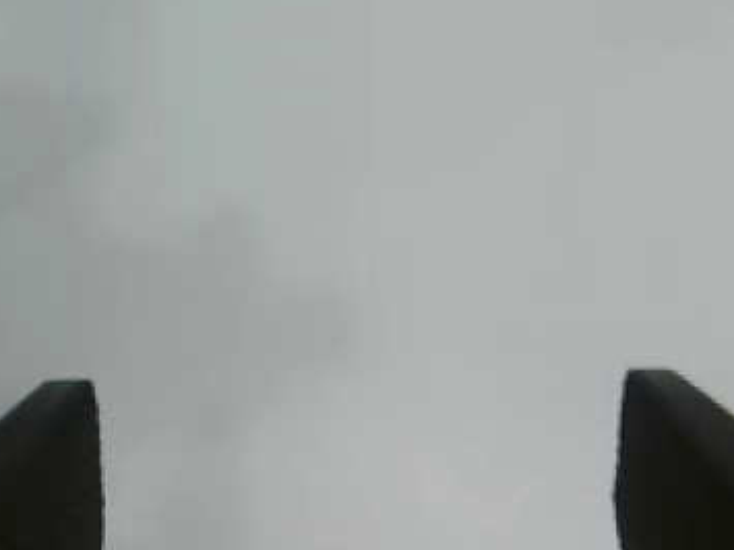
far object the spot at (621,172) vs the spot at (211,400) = The spot at (621,172).
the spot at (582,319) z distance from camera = 0.384 m.
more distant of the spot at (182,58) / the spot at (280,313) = The spot at (182,58).
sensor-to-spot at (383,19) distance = 0.468 m.
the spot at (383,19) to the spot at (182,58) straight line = 0.091 m.
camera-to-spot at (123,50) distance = 0.454 m.
